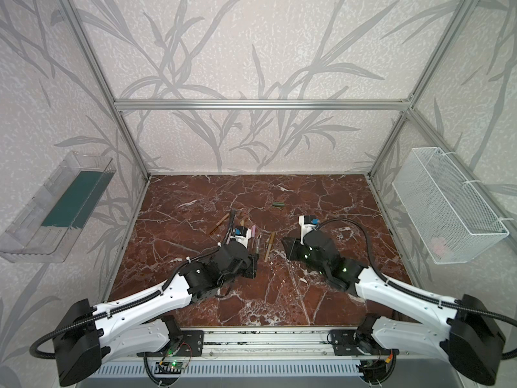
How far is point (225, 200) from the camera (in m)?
1.131
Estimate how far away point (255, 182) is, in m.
1.203
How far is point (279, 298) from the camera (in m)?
0.847
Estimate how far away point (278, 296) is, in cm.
84.9
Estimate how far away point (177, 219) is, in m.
1.061
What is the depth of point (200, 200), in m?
1.131
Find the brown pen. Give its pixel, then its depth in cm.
(226, 216), 107.1 cm
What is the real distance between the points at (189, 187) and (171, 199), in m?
0.110
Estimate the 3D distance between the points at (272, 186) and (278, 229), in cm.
25.0
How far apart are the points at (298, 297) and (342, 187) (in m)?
0.605
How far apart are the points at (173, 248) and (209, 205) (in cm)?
25.2
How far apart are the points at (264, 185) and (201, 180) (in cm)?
32.3
